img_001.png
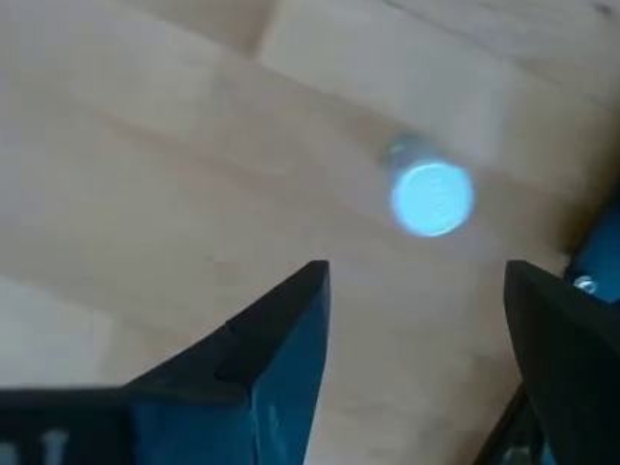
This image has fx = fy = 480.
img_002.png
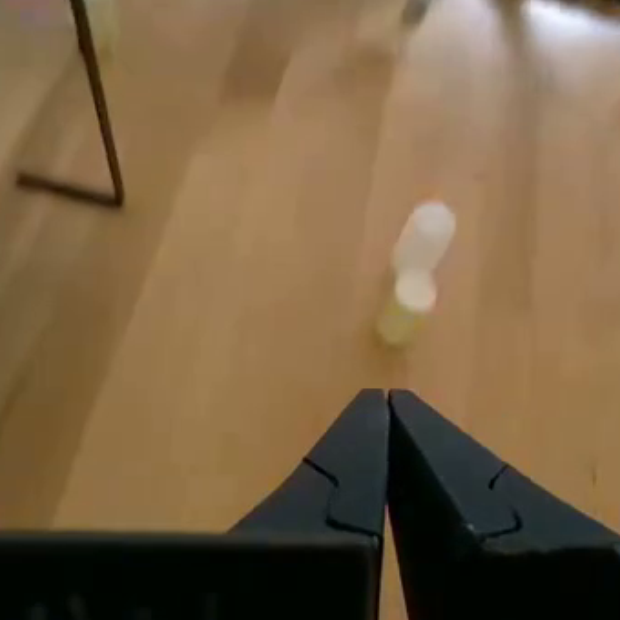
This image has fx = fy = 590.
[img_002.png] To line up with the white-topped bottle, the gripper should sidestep right.
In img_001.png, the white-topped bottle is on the right.
